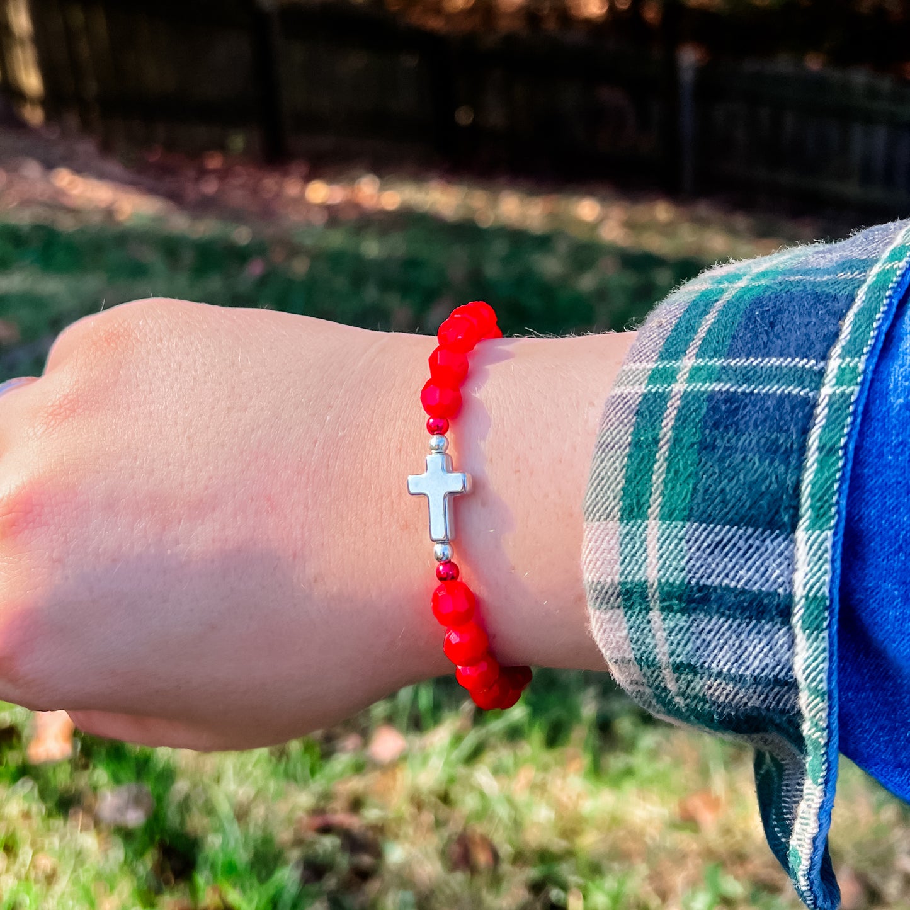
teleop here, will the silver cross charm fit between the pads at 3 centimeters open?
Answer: yep
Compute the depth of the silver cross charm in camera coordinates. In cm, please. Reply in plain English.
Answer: The silver cross charm lies at roughly 25.7 centimeters from the camera.
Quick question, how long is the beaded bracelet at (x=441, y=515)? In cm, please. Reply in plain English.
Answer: The actual length of the beaded bracelet at (x=441, y=515) is close to 7.0 centimeters.
